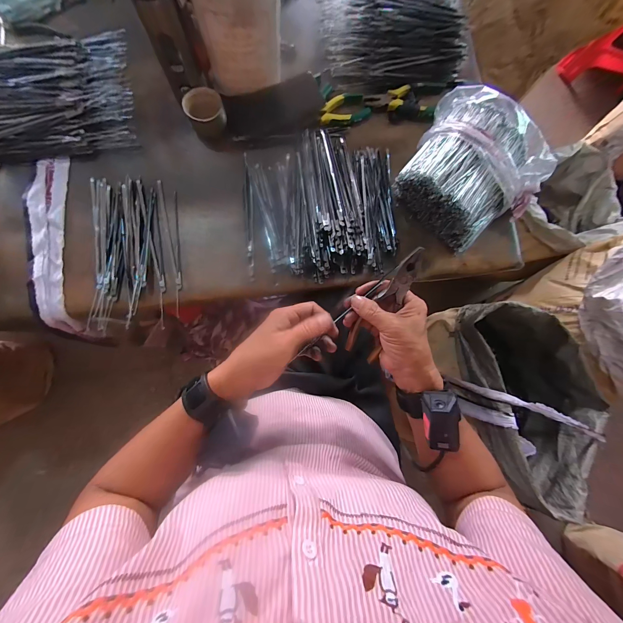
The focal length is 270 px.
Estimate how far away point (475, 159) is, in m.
0.41
